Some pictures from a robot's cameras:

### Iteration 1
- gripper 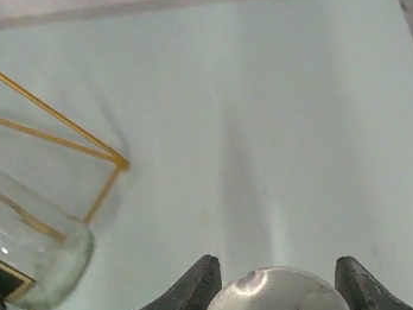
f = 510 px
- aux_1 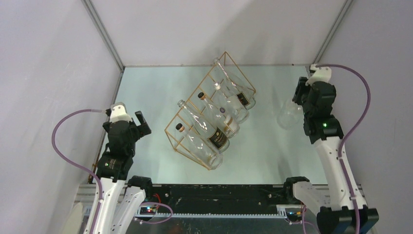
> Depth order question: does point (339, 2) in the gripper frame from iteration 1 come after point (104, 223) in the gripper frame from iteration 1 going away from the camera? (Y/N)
Y
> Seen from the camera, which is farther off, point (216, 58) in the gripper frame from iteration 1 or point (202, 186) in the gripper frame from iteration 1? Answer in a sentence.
Given point (216, 58) in the gripper frame from iteration 1 and point (202, 186) in the gripper frame from iteration 1, the farther one from the lens is point (216, 58) in the gripper frame from iteration 1.

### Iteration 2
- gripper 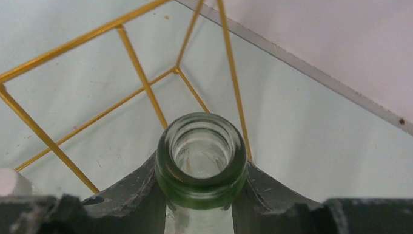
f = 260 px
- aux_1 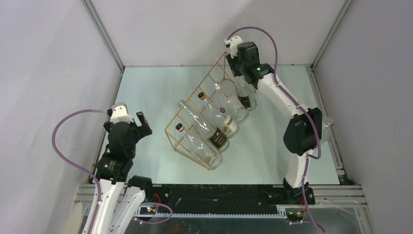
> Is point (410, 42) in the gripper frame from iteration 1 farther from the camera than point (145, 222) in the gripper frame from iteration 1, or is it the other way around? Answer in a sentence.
From the camera's viewpoint, the farther of point (410, 42) in the gripper frame from iteration 1 and point (145, 222) in the gripper frame from iteration 1 is point (410, 42) in the gripper frame from iteration 1.
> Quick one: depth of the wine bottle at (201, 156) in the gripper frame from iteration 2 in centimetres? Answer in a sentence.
The depth of the wine bottle at (201, 156) in the gripper frame from iteration 2 is 12.7 cm.
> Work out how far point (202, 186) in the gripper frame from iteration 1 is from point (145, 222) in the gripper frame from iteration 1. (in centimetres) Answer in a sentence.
As the crow flies, point (202, 186) in the gripper frame from iteration 1 to point (145, 222) in the gripper frame from iteration 1 is 6.4 cm.
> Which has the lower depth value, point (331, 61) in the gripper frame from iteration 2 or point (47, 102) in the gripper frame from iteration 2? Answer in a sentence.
In the depth comparison of point (331, 61) in the gripper frame from iteration 2 and point (47, 102) in the gripper frame from iteration 2, the closer one is point (47, 102) in the gripper frame from iteration 2.
